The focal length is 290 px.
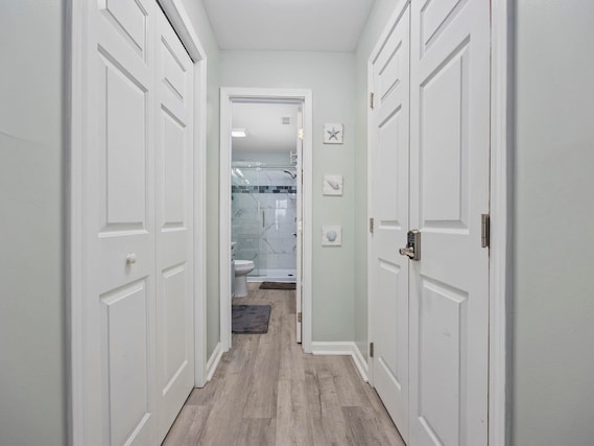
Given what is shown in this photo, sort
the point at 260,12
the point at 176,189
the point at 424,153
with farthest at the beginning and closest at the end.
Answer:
the point at 260,12 → the point at 176,189 → the point at 424,153

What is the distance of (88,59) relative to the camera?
2.50 ft

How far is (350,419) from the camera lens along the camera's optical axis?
156cm

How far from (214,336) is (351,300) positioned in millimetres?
1109

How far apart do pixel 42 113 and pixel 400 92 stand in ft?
4.67

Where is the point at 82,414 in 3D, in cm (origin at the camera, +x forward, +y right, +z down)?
(75, -56, 50)

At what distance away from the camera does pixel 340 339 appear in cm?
240

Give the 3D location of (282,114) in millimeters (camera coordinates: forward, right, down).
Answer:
(3921, -202, -1457)

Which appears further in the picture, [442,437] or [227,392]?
[227,392]

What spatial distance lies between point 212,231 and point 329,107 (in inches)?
54.0

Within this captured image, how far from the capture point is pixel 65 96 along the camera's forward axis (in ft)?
2.32

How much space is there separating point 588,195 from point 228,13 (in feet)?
7.31

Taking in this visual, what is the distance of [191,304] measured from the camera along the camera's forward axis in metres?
1.74

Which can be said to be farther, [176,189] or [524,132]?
[176,189]

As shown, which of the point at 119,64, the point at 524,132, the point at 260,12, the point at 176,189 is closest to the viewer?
the point at 524,132

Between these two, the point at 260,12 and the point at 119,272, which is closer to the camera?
the point at 119,272

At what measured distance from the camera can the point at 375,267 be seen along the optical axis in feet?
6.06

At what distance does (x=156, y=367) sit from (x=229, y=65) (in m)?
2.23

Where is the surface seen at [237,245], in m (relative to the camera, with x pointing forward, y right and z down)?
(5.32, -1.10, 0.42)

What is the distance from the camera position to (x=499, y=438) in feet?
2.57

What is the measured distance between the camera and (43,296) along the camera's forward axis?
2.12ft

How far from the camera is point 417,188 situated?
129 cm

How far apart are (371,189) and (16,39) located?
1728 millimetres
